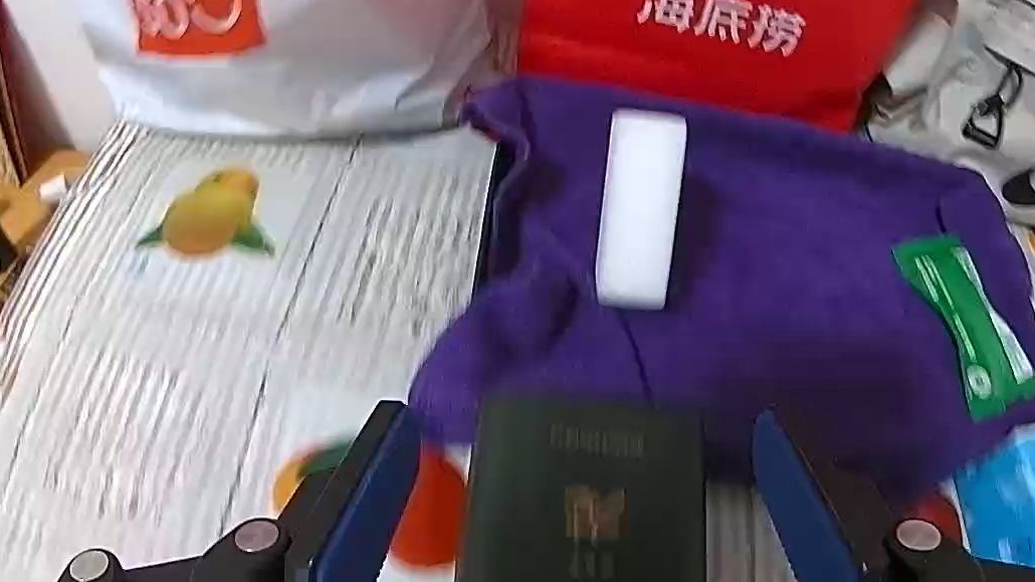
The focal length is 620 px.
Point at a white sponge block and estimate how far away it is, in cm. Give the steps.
Pixel: (643, 210)
Opposite edges: (629, 307), (651, 111)
Apparent size = sqrt((651 - 629)^2 + (307 - 111)^2) = 197 px
Physical size: about 8.5 cm
Depth = focal length * physical size / apparent size = 620 * 8.5 / 197 = 26.8 cm
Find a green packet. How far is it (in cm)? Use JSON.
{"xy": [965, 326], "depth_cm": 32.6}
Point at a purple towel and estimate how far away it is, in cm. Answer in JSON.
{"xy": [749, 280], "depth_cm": 32.7}
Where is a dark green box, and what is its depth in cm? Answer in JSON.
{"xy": [583, 572], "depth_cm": 16.8}
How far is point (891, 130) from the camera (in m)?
0.42
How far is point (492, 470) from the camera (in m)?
0.18
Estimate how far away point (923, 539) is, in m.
0.07
